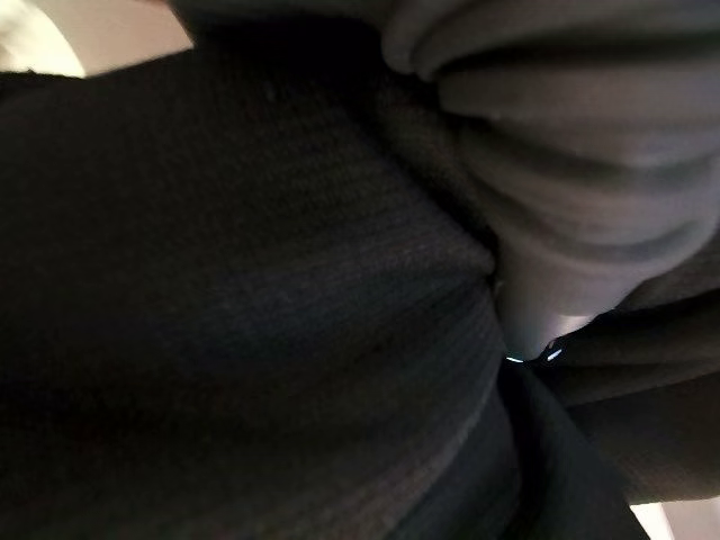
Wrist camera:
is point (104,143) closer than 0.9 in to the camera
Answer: no
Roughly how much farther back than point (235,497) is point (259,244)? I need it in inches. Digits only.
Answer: 0.8
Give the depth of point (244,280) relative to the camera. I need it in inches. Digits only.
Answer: 2.8
